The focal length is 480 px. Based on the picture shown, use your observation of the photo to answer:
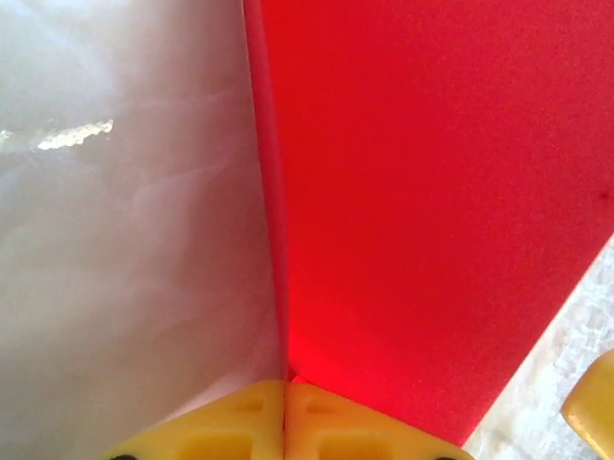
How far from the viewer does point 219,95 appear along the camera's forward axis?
91 millimetres

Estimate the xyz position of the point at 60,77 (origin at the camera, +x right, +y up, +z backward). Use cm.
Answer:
(-3.8, 2.3, -7.1)

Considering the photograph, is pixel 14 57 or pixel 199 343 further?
pixel 199 343

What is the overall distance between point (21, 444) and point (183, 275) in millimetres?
39

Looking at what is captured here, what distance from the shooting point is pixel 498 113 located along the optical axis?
0.094m

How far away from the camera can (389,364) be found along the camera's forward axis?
0.114 metres

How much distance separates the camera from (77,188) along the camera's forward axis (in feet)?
0.248

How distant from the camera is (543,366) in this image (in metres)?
0.264

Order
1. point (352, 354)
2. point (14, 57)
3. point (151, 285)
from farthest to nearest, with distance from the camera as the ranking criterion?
point (352, 354) > point (151, 285) > point (14, 57)

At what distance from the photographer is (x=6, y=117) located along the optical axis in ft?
0.219

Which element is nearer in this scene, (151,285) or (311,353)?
(151,285)

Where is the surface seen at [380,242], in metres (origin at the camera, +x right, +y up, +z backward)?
(0.016, -0.003, -0.104)

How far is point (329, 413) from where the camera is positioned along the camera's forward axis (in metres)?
0.078

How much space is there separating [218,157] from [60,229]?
32 mm

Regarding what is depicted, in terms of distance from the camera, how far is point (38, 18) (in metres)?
0.067

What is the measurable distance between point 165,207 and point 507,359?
0.085m

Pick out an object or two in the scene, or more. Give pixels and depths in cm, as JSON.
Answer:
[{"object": "folded red paper plane", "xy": [436, 179], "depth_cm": 9.9}]

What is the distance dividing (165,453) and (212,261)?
0.041 metres
